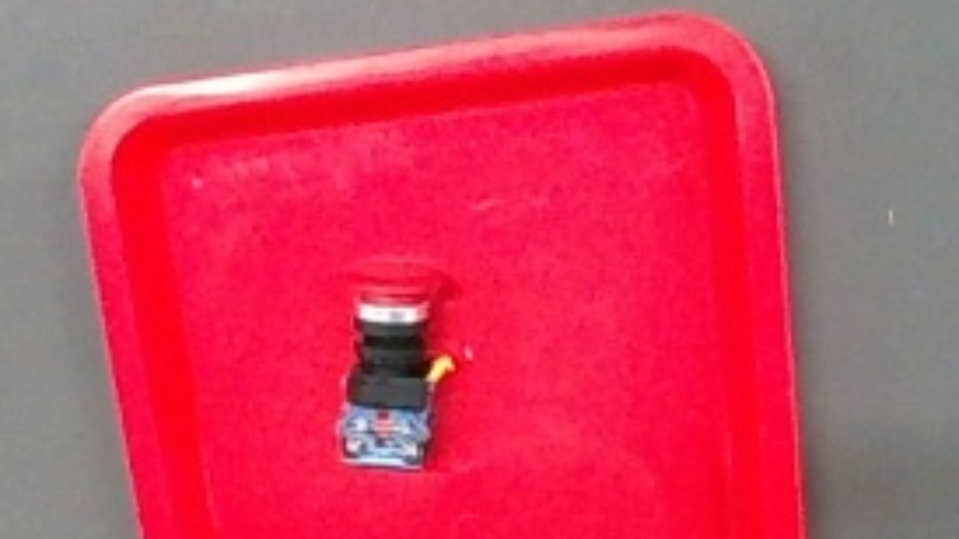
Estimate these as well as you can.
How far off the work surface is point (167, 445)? About 1.6 cm
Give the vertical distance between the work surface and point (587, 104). About 0.0 cm
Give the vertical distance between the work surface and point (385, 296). About 2.4 cm
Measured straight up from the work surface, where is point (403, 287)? About 1.7 cm
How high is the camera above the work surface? About 54.3 cm
